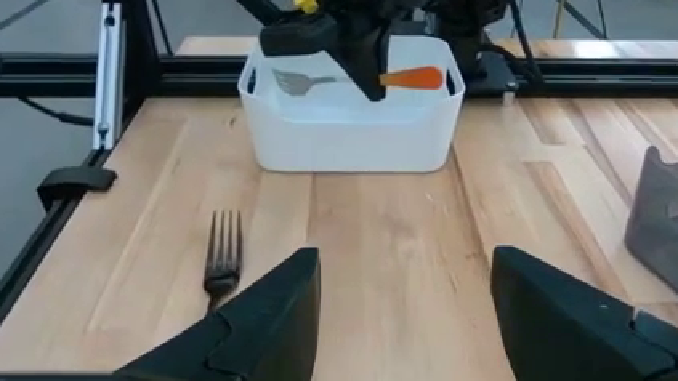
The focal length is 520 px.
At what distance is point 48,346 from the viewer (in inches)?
13.09

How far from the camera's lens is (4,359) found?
0.326m

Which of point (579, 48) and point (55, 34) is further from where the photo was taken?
point (55, 34)

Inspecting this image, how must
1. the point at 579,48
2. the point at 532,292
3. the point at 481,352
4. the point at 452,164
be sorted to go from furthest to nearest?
the point at 579,48, the point at 452,164, the point at 481,352, the point at 532,292

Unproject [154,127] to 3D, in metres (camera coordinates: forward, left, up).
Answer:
(0.544, 0.189, 0.066)

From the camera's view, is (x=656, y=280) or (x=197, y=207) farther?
(x=197, y=207)

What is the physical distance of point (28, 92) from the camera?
1.954 feet

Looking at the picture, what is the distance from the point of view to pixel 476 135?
528 mm

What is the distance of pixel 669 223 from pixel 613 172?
13.5 centimetres

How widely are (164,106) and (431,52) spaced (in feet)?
0.971

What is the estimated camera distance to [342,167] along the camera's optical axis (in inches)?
18.66

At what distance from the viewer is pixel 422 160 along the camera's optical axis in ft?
1.521

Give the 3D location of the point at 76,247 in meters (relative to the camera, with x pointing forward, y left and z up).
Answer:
(0.403, 0.198, -0.043)

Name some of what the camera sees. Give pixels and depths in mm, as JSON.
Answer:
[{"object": "dark fork", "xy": [226, 252], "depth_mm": 394}]

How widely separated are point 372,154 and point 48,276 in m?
0.267

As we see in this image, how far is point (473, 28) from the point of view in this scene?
558 millimetres

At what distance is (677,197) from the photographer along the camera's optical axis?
340mm

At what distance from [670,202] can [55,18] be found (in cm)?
337.9
